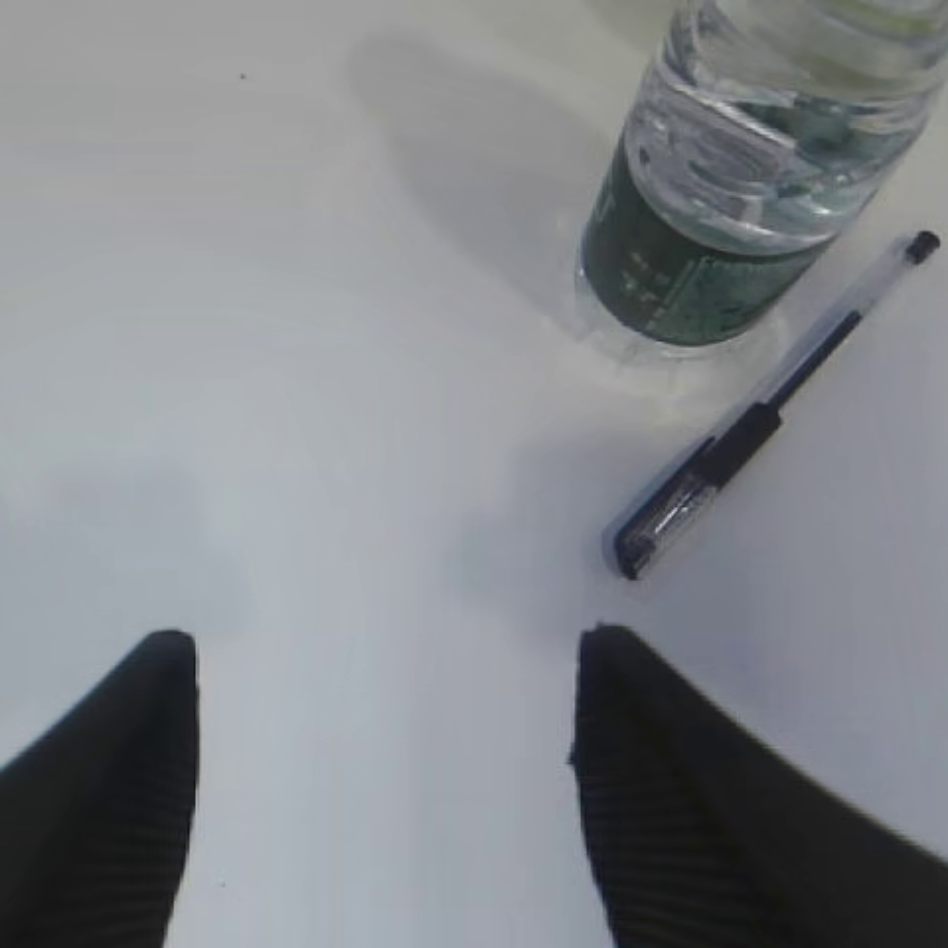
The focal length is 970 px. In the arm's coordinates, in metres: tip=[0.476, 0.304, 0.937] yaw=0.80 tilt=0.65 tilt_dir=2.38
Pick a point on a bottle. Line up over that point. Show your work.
Bottle: at (777, 109)
Going straight down, the gripper lands at: (380, 714)
Offset right in the image: about 0.076 m
Offset up in the image: about 0.114 m
Image right, in the arm's axes = (cos(yaw), sin(yaw)) = (cos(0.80), sin(0.80)) = (0.697, 0.717)
Image up, in the arm's axes = (-sin(yaw), cos(yaw)) = (-0.717, 0.697)
Move = offset right * image right + offset up * image up = 0.076 * (0.697, 0.717) + 0.114 * (-0.717, 0.697) = (-0.029, 0.134) m
Target = tip + move = (0.476, 0.304) + (-0.029, 0.134) = (0.447, 0.438) m
Distance to move = sqrt((-0.029)^2 + 0.134^2) = 0.137 m
Already lined up (within 0.02 m)? 0.137 >= 0.02, so no
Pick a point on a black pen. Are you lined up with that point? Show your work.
Black pen: at (715, 463)
Going straight down, the gripper lands at: (380, 714)
Offset right in the image: about 0.100 m
Offset up in the image: about 0.073 m
Image right, in the arm's axes = (cos(yaw), sin(yaw)) = (cos(0.80), sin(0.80)) = (0.697, 0.717)
Image up, in the arm's axes = (-sin(yaw), cos(yaw)) = (-0.717, 0.697)
Move = offset right * image right + offset up * image up = 0.100 * (0.697, 0.717) + 0.073 * (-0.717, 0.697) = (0.017, 0.123) m
Target = tip + move = (0.476, 0.304) + (0.017, 0.123) = (0.493, 0.427) m
Distance to move = sqrt(0.017^2 + 0.123^2) = 0.124 m
Lined up (within 0.02 m)? 0.124 >= 0.02, so no
